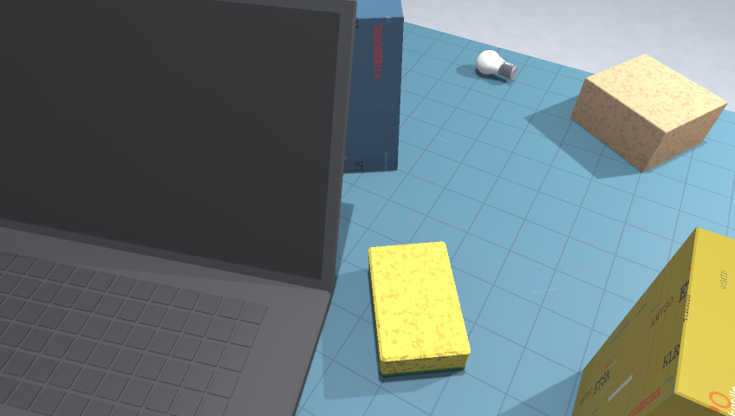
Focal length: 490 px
Estimate the camera's range to the box at pixel (646,111). Answer in inches.

18.4 inches

Is the sponge at pixel (416,310) more in the foreground than the bulb at pixel (495,65)? Return a boolean.

true

Let me know the depth of the point at (140,412). Answer in inches.

13.1 inches

Where along the depth axis is the point at (40,77), counting from the camera in inches?

15.0 inches

The point at (295,114) — depth in inches?

13.7 inches

